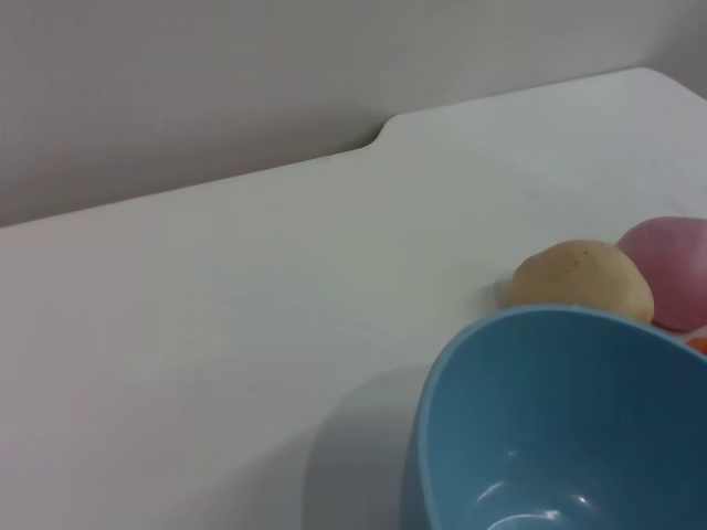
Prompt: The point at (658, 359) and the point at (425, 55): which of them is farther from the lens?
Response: The point at (425, 55) is deeper.

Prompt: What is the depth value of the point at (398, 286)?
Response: Approximately 329 millimetres.

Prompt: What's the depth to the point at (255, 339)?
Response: 279 millimetres or so.

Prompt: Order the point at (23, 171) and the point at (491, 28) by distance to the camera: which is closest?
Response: It's the point at (23, 171).

